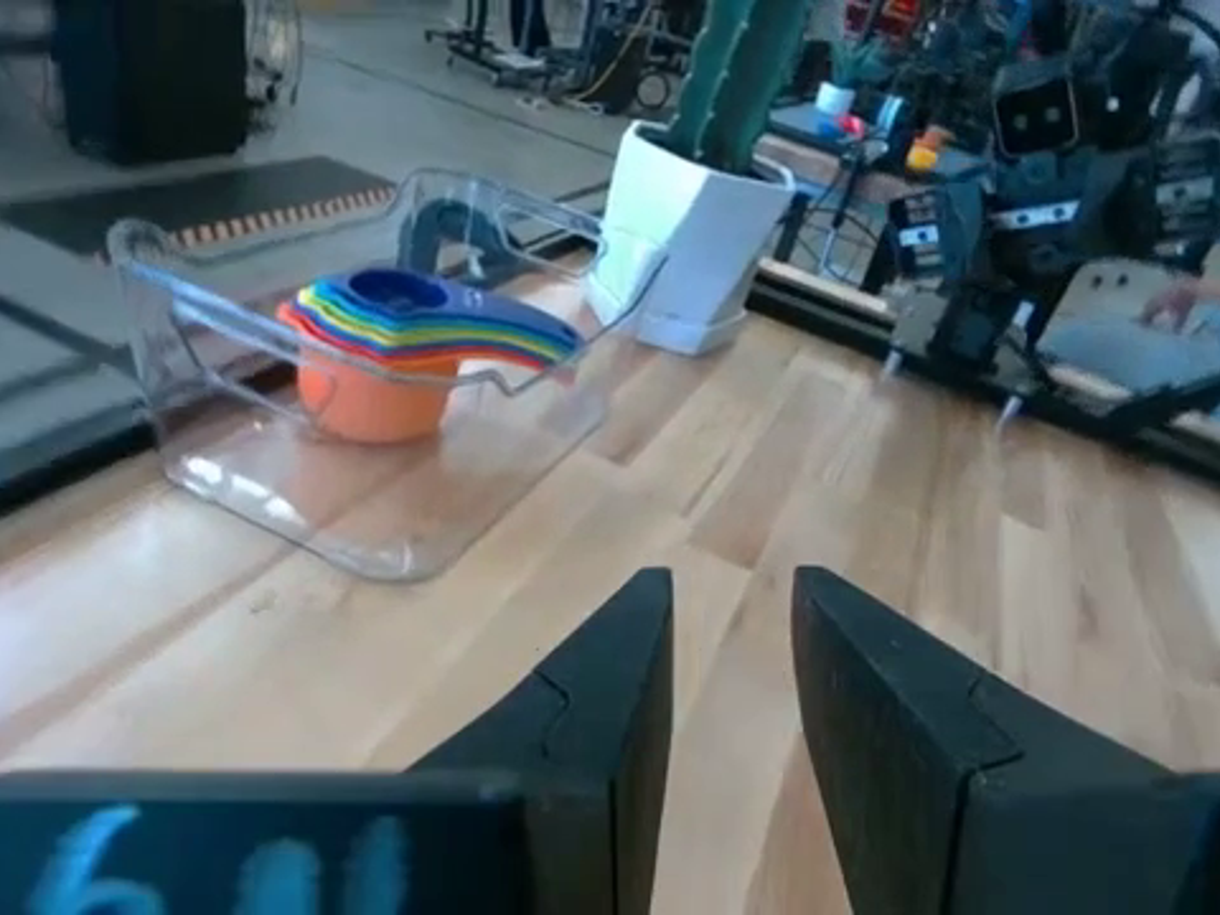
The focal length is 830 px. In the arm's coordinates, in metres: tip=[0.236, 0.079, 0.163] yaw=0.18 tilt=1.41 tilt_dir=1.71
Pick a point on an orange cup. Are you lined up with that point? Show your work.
Orange cup: pixel (374, 410)
Going straight down, the gripper lands: below the image
Offset right in the image ≈ -0.127 m
Offset up in the image ≈ 0.291 m
Image right, in the arm's axes = (cos(yaw), sin(yaw)) = (cos(0.18), sin(0.18)) = (0.984, 0.179)
Image up, in the arm's axes = (-sin(yaw), cos(yaw)) = (-0.179, 0.984)
Move = offset right × image right + offset up × image up = -0.127 × (0.984, 0.179) + 0.291 × (-0.179, 0.984) = (-0.177, 0.264) m
Goal = tip + move = (0.236, 0.079) + (-0.177, 0.264) = (0.059, 0.343) m
Length of the move = √((-0.177)² + 0.264²) = 0.318 m
Lined up (within 0.02 m)? 0.318 ≥ 0.02, so no
